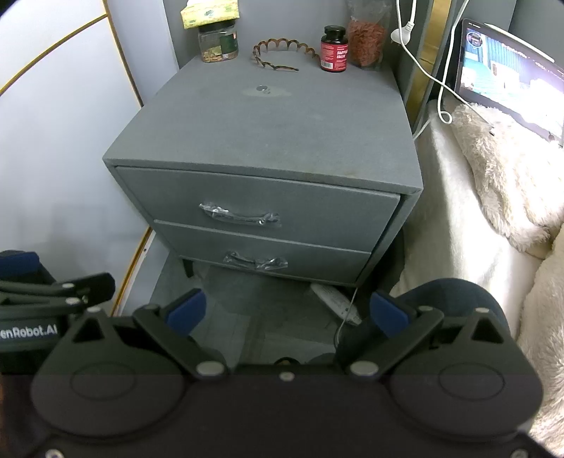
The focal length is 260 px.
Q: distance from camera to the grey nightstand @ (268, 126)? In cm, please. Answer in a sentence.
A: The grey nightstand @ (268, 126) is at a depth of 35.1 cm.
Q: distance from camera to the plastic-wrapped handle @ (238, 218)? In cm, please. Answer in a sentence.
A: The plastic-wrapped handle @ (238, 218) is at a depth of 39.7 cm.
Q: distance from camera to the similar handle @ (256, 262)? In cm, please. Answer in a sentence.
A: The similar handle @ (256, 262) is at a depth of 54.5 cm.
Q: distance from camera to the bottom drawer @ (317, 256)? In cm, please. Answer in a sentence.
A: The bottom drawer @ (317, 256) is at a depth of 48.8 cm.
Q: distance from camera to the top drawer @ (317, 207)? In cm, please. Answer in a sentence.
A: The top drawer @ (317, 207) is at a depth of 35.8 cm.
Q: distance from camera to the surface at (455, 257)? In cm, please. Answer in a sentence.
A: The surface at (455, 257) is at a depth of 28.6 cm.
